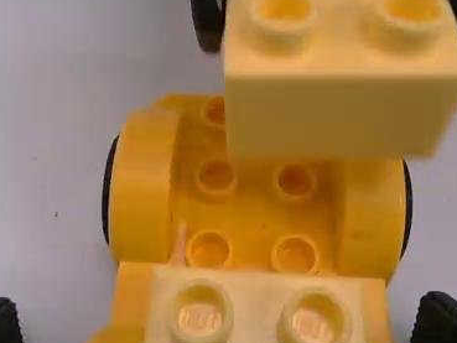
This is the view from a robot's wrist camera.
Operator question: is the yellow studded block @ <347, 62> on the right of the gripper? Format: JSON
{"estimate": true}
